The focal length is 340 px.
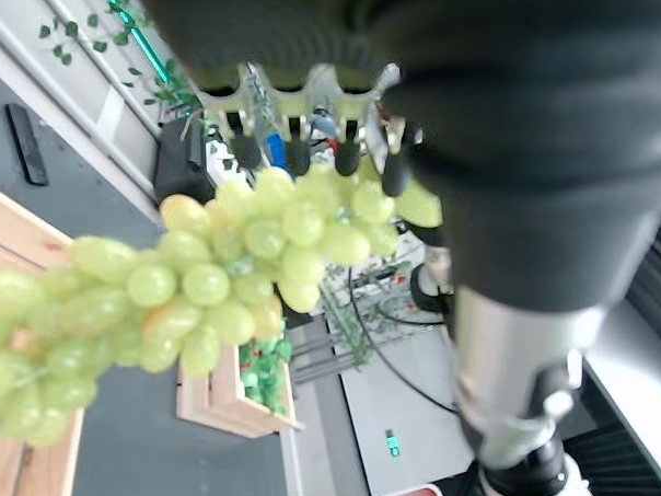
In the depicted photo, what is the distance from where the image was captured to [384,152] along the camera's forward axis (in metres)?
0.171

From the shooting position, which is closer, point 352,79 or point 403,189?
point 352,79

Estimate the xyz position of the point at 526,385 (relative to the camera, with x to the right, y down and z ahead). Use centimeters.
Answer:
(4.7, 3.3, 7.9)

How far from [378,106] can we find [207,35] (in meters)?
0.103

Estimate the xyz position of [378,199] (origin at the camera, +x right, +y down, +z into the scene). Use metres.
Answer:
(0.022, -0.022, 0.161)

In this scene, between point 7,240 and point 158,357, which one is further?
point 7,240

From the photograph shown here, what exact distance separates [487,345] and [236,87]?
0.344ft

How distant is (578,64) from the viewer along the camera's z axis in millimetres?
45

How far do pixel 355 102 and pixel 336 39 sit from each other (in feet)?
0.166

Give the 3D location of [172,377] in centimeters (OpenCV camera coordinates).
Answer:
(-33.3, 27.3, 72.0)

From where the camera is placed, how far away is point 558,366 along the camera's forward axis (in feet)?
0.242

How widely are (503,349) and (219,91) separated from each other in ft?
0.362

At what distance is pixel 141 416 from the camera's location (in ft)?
1.952

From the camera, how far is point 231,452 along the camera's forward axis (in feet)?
2.645

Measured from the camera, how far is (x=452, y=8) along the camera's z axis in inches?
1.89

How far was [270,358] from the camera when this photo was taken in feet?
2.690

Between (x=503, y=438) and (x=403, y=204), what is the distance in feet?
0.436

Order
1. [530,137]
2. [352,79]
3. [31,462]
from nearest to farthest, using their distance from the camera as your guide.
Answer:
[530,137]
[352,79]
[31,462]

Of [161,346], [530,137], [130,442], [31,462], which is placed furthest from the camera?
[130,442]

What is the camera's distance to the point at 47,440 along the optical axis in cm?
13.5

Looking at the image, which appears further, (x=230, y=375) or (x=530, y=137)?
(x=230, y=375)

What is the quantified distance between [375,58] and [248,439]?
3.399ft

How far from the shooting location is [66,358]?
13.5 centimetres
